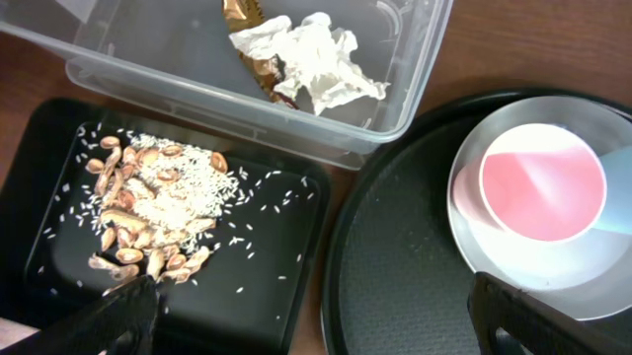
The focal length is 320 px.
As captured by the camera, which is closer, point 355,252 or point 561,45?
point 355,252

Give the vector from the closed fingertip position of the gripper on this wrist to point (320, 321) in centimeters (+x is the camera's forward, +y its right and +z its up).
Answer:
(18.2, 0.4, -9.1)

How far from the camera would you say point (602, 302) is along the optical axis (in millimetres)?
260

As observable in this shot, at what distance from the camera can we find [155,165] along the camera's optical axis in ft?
0.992

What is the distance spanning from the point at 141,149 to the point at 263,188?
0.124m

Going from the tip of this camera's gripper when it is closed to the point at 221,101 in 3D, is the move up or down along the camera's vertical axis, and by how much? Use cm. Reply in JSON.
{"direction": "up", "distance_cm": 8.8}

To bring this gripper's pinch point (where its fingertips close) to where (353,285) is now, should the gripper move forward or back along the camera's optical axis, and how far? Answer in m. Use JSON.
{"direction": "forward", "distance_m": 0.186}

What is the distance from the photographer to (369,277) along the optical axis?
28.1 centimetres

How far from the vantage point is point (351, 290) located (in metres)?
0.280

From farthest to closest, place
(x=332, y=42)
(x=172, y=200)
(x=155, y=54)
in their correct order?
(x=155, y=54) > (x=172, y=200) > (x=332, y=42)

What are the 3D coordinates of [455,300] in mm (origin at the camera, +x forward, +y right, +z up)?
(277, 121, -106)

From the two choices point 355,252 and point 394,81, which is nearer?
point 355,252

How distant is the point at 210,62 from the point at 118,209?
0.165m

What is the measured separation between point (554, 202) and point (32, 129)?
42.8 centimetres

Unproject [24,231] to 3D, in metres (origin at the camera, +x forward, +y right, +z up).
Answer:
(0.288, -0.266, -0.048)

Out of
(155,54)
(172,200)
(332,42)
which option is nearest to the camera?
(332,42)

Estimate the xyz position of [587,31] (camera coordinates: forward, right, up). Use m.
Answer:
(0.314, 0.267, 0.146)

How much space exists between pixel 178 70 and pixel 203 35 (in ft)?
0.147

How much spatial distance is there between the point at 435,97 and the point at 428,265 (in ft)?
0.521

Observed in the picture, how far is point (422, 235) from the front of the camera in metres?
0.286

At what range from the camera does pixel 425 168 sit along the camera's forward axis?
0.967 feet

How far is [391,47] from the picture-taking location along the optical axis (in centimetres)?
31.4

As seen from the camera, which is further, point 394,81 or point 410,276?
point 394,81

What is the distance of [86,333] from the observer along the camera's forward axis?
6.6 centimetres

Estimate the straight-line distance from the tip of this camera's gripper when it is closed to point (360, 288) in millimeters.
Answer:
199

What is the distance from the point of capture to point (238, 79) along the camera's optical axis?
313 millimetres

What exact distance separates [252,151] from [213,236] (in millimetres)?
85
